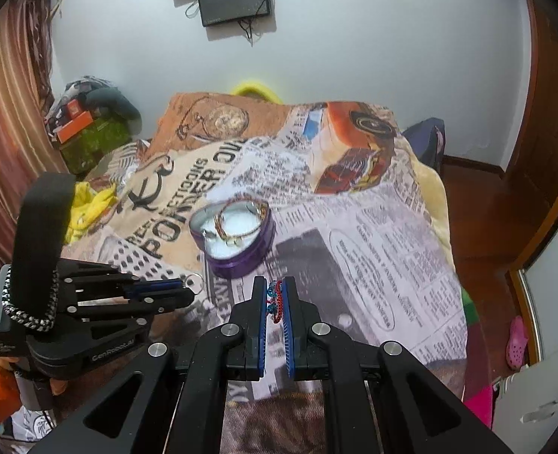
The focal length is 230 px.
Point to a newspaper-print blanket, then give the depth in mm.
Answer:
(371, 242), 256 mm

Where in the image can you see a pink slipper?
(517, 341)

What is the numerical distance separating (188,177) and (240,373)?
37.4cm

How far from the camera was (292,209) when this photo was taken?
314 millimetres

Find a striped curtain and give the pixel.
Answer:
(3,129)

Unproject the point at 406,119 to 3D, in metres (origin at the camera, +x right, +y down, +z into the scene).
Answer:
(0.850, -0.706, 1.250)

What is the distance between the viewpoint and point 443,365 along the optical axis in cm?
14.3

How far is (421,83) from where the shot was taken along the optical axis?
1043mm

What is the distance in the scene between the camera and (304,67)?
3.689 feet

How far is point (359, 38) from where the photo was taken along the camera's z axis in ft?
3.066

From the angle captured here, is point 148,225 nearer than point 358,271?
No

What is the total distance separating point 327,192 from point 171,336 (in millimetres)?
290

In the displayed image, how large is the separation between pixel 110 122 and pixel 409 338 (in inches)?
75.76

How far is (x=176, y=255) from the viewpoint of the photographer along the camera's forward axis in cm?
27.7

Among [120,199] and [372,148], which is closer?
[120,199]

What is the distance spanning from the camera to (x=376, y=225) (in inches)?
10.79

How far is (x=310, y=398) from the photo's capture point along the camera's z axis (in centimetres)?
14.0

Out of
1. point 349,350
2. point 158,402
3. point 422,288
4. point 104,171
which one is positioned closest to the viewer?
point 158,402

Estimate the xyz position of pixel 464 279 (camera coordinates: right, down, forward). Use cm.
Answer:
(91.9, 25.8, 84.8)

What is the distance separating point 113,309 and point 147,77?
1.727 meters
